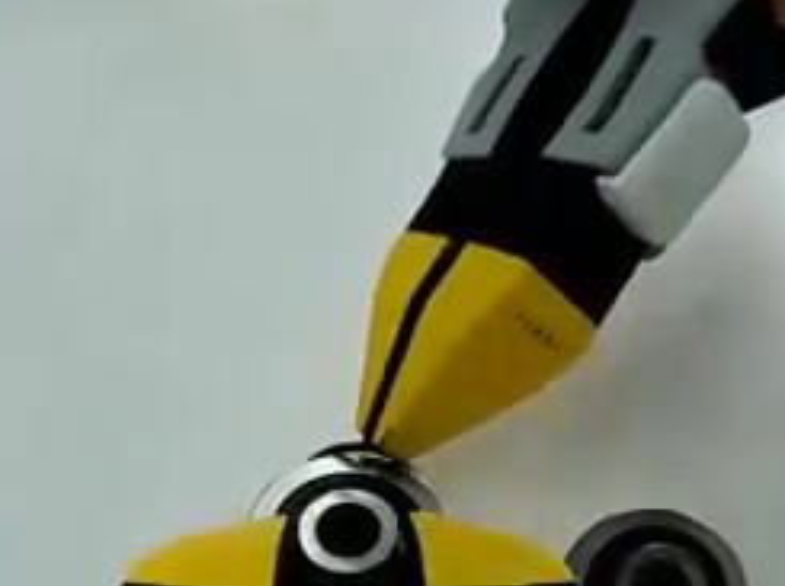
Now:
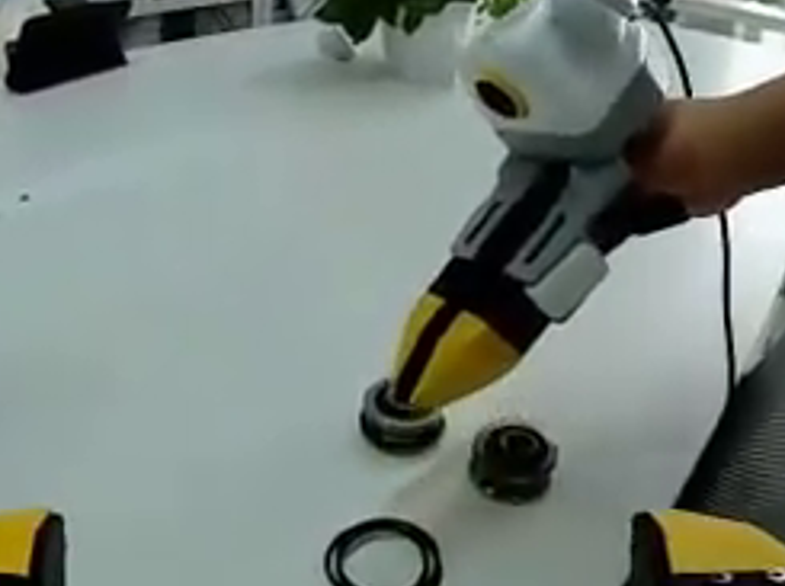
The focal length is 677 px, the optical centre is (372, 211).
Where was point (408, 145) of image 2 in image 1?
out of view
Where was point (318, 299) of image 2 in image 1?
[102, 273]
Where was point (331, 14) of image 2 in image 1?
out of view
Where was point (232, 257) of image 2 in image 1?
out of view
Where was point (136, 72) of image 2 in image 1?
out of view
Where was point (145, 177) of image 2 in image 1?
out of view
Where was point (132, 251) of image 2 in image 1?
out of view
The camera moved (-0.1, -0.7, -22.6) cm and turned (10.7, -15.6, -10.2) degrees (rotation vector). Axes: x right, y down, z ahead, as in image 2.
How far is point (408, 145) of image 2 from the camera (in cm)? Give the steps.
In image 1: out of view, so can't triangulate
Depth by eye ≈ 76.0 cm
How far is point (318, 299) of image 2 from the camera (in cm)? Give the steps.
In image 1: (102, 273)
Lens distortion: too large to triangulate
Depth by eye ≈ 45.9 cm
